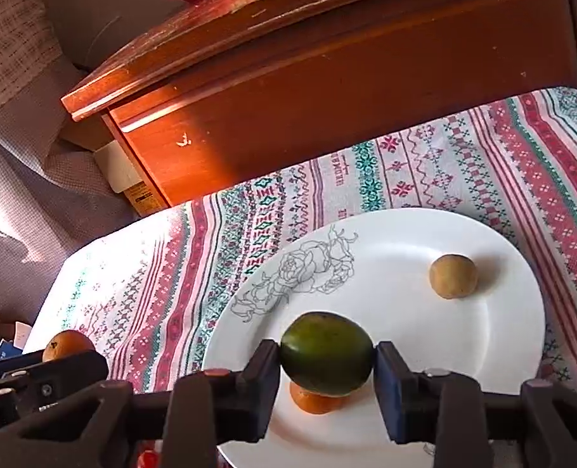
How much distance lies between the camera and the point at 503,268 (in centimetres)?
24.7

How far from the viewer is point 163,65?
1.235 feet

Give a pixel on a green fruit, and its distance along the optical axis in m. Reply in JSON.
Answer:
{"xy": [326, 354], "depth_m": 0.134}

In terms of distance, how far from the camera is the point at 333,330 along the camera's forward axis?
0.452ft

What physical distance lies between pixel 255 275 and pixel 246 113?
15.9 cm

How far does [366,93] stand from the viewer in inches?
15.15

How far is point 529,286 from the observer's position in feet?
0.74

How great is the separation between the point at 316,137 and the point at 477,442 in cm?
37.3

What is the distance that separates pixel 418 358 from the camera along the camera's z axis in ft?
0.79

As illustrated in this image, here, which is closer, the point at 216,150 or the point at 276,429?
the point at 276,429

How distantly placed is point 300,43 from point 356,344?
29.5cm

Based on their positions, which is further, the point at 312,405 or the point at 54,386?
the point at 312,405

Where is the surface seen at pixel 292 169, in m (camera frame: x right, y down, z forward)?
(0.003, -0.058, 0.419)

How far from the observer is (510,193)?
0.30m

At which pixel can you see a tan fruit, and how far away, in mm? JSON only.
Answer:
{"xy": [452, 275], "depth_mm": 242}

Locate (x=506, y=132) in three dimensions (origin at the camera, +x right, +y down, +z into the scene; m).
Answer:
(0.178, -0.085, 0.353)

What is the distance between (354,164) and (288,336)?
0.920 feet

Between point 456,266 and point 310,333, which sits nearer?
point 310,333

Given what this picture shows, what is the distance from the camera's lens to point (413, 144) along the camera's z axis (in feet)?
1.27
